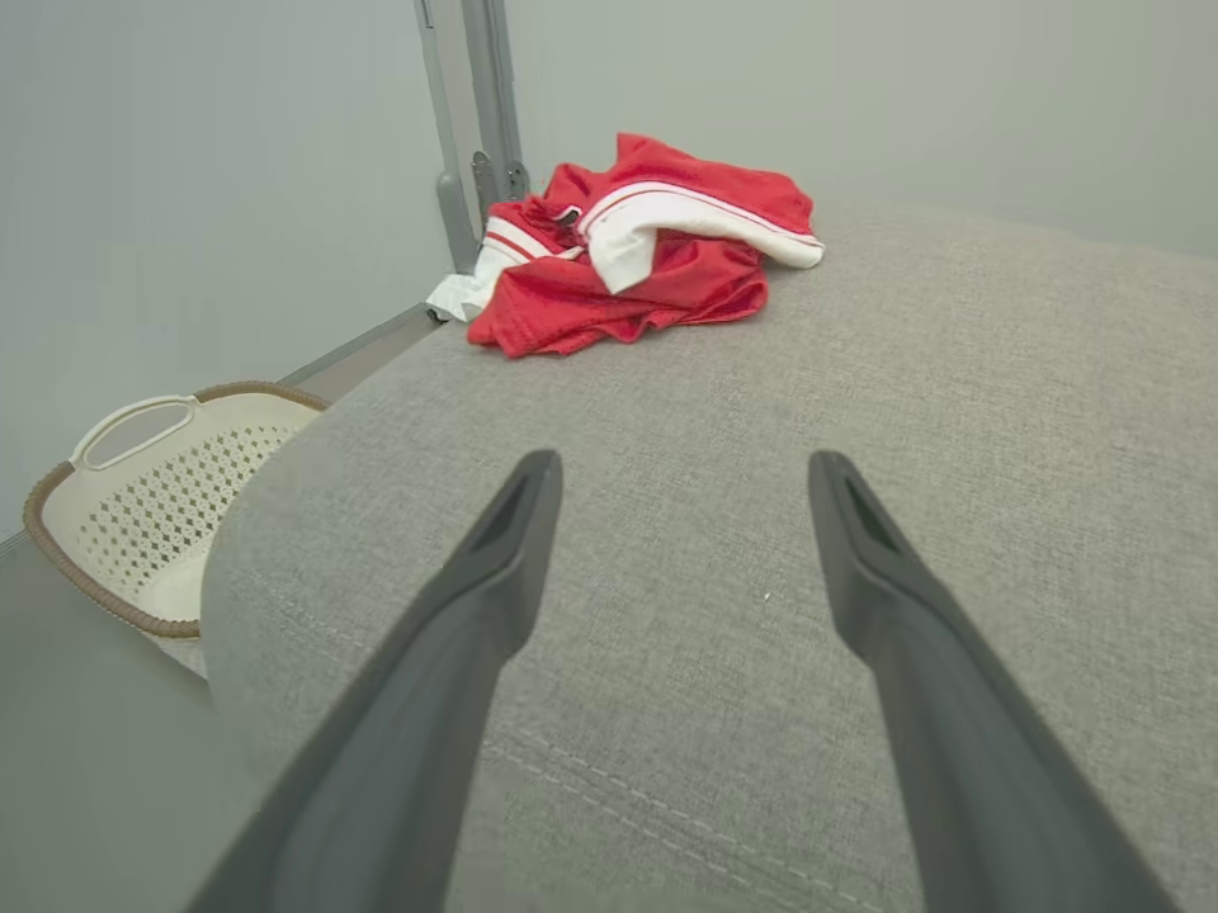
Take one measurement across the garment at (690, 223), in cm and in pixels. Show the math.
Actual span ~ 21.7 cm
Endpoints: (476, 269), (809, 199)
Span in pixels = sqrt((809 - 476)**2 + (269 - 199)**2) = 340 px
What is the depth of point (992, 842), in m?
0.05
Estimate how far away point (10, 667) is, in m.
0.50
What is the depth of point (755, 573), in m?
0.21
